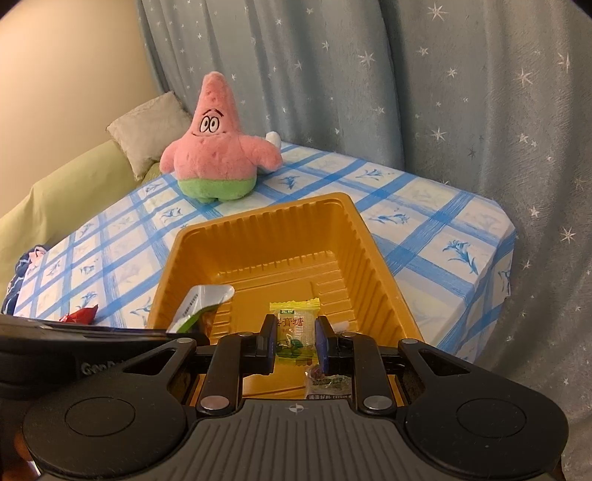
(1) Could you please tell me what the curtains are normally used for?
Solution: They are normally used to block light and give privacy.
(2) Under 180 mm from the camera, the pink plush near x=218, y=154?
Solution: No
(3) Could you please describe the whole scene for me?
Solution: A black gripper is held over an orange-brown plastic bin containing a few small packages, including a yellow one between its jaws. The bin is by a surface covered with a blue and white checked cloth, where a pink starfish-shaped plush toy sits. Grey-blue curtains with white stars hang behind, and a pale cushion rests on something light green at the left.
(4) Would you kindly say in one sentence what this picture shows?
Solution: The picture shows a black gripper reaching into a plastic bin of small packages, with a plush toy on a cloth-covered surface and starry curtains behind it.
